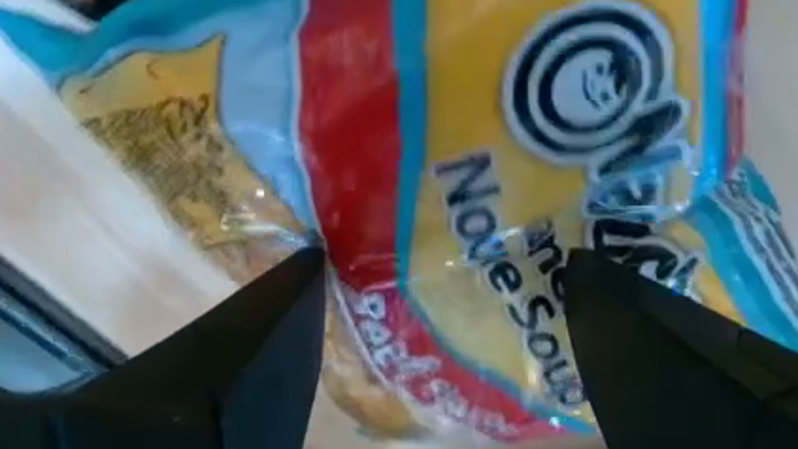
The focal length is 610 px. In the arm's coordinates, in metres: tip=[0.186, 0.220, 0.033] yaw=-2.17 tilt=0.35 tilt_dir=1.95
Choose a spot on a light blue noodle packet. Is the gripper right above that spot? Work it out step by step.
Light blue noodle packet: pixel (538, 151)
Spot straight below the gripper: (453, 277)
Gap right in the picture ~ 0.012 m
Gap up in the picture ~ 0.027 m
Picture right, in the arm's axes = (cos(yaw), sin(yaw)) = (cos(-2.17), sin(-2.17)) = (-0.564, -0.826)
Picture up, in the arm's axes = (-sin(yaw), cos(yaw)) = (0.826, -0.564)
Move = gap right * picture right + gap up * picture up = 0.012 * (-0.564, -0.826) + 0.027 * (0.826, -0.564) = (0.016, -0.025) m
Target = tip + move = (0.186, 0.220) + (0.016, -0.025) = (0.202, 0.195) m
Length of the move = sqrt(0.016**2 + (-0.025)**2) = 0.030 m
Lined up (within 0.02 m)? 0.030 >= 0.02, so no
